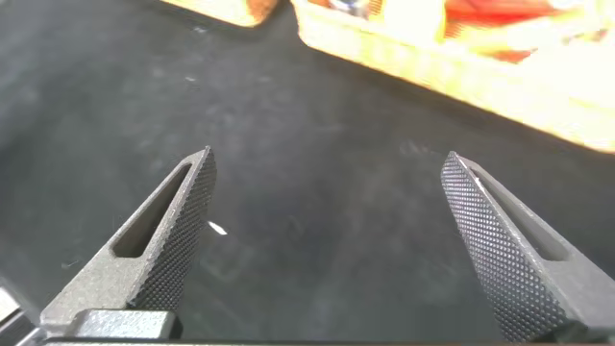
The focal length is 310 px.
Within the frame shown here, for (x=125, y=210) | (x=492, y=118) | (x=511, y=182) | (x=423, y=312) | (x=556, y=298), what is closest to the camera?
(x=556, y=298)

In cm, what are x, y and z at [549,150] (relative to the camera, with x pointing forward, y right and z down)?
(32.8, 25.9, -2.8)

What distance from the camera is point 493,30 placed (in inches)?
15.36

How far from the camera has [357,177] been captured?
0.358 meters

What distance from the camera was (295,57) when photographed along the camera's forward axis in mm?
435

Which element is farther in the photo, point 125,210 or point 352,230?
point 125,210

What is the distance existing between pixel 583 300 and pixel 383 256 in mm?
255

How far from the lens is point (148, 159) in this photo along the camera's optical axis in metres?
0.419

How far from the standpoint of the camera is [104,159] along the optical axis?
0.432 metres

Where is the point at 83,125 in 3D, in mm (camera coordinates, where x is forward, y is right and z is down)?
(462, -332, -76)

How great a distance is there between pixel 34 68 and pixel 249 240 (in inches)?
19.98

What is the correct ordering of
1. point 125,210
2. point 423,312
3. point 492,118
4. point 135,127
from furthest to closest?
point 135,127 > point 125,210 > point 492,118 > point 423,312

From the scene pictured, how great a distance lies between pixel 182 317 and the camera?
13.30 inches

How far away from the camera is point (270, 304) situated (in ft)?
1.065

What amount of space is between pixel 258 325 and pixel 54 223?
0.313m

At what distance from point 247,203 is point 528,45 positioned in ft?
1.182

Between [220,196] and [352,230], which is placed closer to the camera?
[352,230]

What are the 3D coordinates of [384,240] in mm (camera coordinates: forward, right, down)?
(327, 83, 68)

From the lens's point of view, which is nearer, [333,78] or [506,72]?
[506,72]

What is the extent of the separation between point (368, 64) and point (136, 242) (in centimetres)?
37.8

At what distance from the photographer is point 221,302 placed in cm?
33.5

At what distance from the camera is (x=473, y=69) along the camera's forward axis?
320 millimetres

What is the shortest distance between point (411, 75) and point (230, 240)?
0.960 ft
